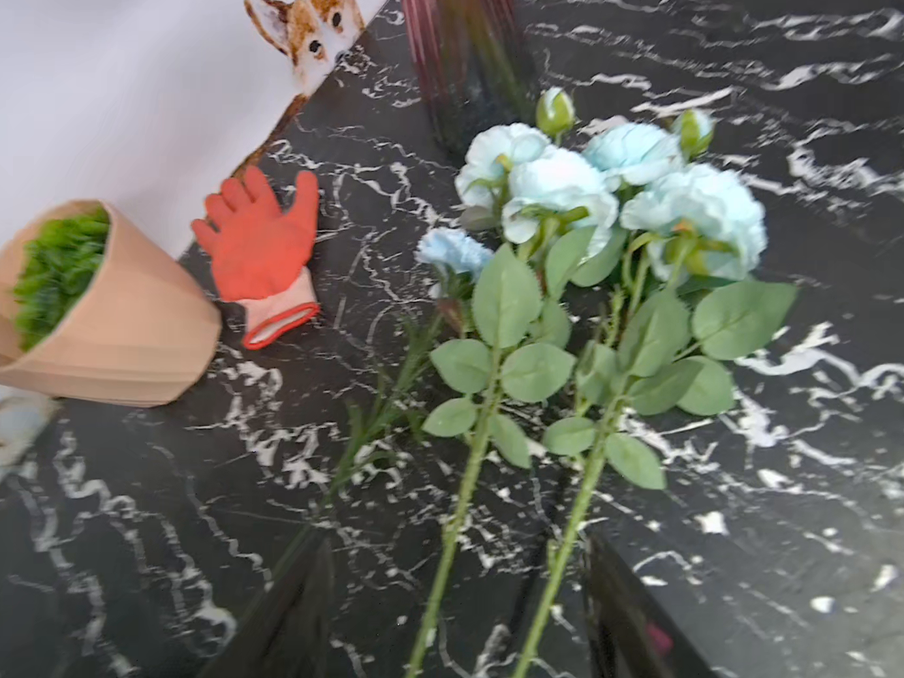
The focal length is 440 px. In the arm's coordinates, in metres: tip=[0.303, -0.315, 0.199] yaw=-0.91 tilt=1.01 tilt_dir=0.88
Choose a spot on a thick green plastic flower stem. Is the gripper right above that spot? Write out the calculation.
Thick green plastic flower stem: pixel (483, 427)
Spot straight below the gripper: (562, 562)
Error right in the picture ~ -0.035 m
Error up in the picture ~ 0.064 m
Picture right, in the arm's axes = (cos(yaw), sin(yaw)) = (cos(-0.91), sin(-0.91)) = (0.614, -0.790)
Picture up, in the arm's axes = (-sin(yaw), cos(yaw)) = (0.790, 0.614)
Move = error right * picture right + error up * picture up = -0.035 * (0.614, -0.790) + 0.064 * (0.790, 0.614) = (0.029, 0.067) m
New position = tip + move = (0.303, -0.315) + (0.029, 0.067) = (0.332, -0.248) m
Distance to move = sqrt(0.029**2 + 0.067**2) = 0.073 m
Lined up (within 0.02 m)? 0.073 >= 0.02, so no
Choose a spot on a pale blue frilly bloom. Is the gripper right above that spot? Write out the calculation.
Pale blue frilly bloom: pixel (705, 196)
Spot straight below the gripper: (562, 562)
Error right in the picture ~ 0.102 m
Error up in the picture ~ 0.162 m
Picture right, in the arm's axes = (cos(yaw), sin(yaw)) = (cos(-0.91), sin(-0.91)) = (0.614, -0.790)
Picture up, in the arm's axes = (-sin(yaw), cos(yaw)) = (0.790, 0.614)
Move = error right * picture right + error up * picture up = 0.102 * (0.614, -0.790) + 0.162 * (0.790, 0.614) = (0.191, 0.019) m
New position = tip + move = (0.303, -0.315) + (0.191, 0.019) = (0.494, -0.296) m
Distance to move = sqrt(0.191**2 + 0.019**2) = 0.192 m
Lined up (within 0.02 m)? 0.192 >= 0.02, so no
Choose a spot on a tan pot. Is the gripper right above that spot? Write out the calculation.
Tan pot: pixel (130, 346)
Spot straight below the gripper: (562, 562)
Error right in the picture ~ -0.278 m
Error up in the picture ~ 0.128 m
Picture right, in the arm's axes = (cos(yaw), sin(yaw)) = (cos(-0.91), sin(-0.91)) = (0.614, -0.790)
Picture up, in the arm's axes = (-sin(yaw), cos(yaw)) = (0.790, 0.614)
Move = error right * picture right + error up * picture up = -0.278 * (0.614, -0.790) + 0.128 * (0.790, 0.614) = (-0.070, 0.298) m
New position = tip + move = (0.303, -0.315) + (-0.070, 0.298) = (0.233, -0.017) m
Distance to move = sqrt((-0.070)**2 + 0.298**2) = 0.306 m
Lined up (within 0.02 m)? 0.306 >= 0.02, so no
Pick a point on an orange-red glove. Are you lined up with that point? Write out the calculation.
Orange-red glove: pixel (257, 243)
Spot straight below the gripper: (562, 562)
Error right in the picture ~ -0.244 m
Error up in the picture ~ 0.242 m
Picture right, in the arm's axes = (cos(yaw), sin(yaw)) = (cos(-0.91), sin(-0.91)) = (0.614, -0.790)
Picture up, in the arm's axes = (-sin(yaw), cos(yaw)) = (0.790, 0.614)
Move = error right * picture right + error up * picture up = -0.244 * (0.614, -0.790) + 0.242 * (0.790, 0.614) = (0.041, 0.341) m
New position = tip + move = (0.303, -0.315) + (0.041, 0.341) = (0.344, 0.026) m
Distance to move = sqrt(0.041**2 + 0.341**2) = 0.343 m
Lined up (within 0.02 m)? 0.343 >= 0.02, so no
